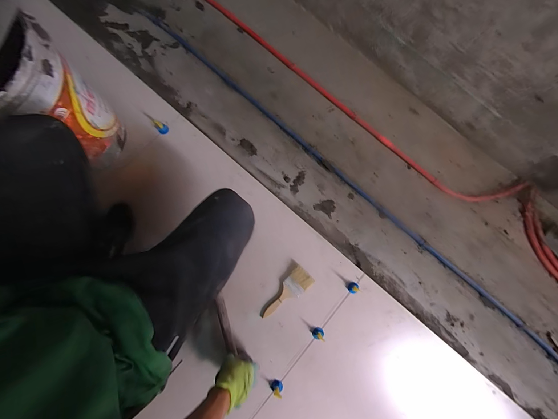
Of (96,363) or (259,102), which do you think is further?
(259,102)

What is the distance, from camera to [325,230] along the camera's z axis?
83.6 cm

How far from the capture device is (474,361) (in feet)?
2.540

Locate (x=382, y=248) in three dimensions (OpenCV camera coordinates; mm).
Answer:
(336, 125, 821)

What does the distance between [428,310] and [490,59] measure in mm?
731

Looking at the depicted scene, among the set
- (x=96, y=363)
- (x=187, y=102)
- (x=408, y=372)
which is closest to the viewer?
(x=96, y=363)

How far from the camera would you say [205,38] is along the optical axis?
896 mm

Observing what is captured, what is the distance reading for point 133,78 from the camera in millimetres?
833

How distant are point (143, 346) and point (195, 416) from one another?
166 mm

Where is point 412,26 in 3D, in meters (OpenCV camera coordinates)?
(0.381, -0.524, 0.724)

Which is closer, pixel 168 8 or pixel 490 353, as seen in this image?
pixel 490 353

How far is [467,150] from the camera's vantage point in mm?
895

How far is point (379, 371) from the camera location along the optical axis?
724mm

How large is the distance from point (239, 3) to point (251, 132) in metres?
0.522

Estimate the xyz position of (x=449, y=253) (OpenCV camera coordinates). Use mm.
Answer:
(567, 145, 841)

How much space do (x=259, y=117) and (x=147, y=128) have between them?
1.193 feet

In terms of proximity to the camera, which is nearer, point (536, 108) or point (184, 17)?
point (536, 108)

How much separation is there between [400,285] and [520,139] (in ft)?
1.886

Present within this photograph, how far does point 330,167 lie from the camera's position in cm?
86.3

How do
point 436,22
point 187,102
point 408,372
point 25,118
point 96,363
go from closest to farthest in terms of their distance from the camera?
point 96,363, point 25,118, point 436,22, point 408,372, point 187,102

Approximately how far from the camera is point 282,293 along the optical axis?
29.32 inches

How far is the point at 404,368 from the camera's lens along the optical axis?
0.746 metres

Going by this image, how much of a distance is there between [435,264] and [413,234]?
0.379 feet
